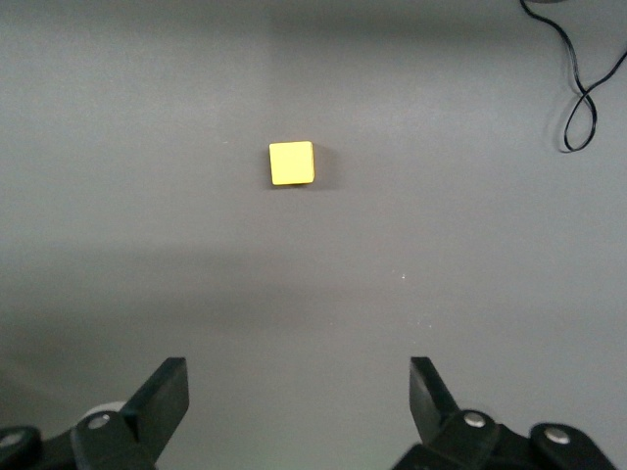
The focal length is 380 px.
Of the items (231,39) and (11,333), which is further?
(11,333)

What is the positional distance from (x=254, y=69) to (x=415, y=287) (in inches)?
14.66

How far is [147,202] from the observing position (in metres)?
0.532

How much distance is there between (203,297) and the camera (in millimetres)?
560

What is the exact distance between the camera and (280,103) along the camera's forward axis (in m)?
0.499

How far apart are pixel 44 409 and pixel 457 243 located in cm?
69.8

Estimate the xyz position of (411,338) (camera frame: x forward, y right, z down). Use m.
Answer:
(0.565, 0.143, 0.152)

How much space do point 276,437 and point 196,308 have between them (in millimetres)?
249

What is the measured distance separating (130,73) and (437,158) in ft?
1.385

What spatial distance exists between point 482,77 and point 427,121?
87 millimetres

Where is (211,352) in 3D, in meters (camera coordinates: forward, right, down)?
(0.579, -0.161, 0.177)

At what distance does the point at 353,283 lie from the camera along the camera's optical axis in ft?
1.801

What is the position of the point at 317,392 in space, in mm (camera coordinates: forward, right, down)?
(589, 3, 243)

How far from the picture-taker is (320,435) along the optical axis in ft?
1.984

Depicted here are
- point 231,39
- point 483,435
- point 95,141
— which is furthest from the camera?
point 95,141

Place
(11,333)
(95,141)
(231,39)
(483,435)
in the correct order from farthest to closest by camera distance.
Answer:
(11,333)
(95,141)
(231,39)
(483,435)

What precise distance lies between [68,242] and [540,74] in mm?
689

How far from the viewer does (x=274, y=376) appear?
58.5cm

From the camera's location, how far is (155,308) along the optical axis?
0.566 metres

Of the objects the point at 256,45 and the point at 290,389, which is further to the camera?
the point at 290,389

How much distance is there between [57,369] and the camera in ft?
1.946

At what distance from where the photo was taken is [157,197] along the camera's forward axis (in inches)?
20.88

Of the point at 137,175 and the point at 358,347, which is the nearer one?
the point at 137,175
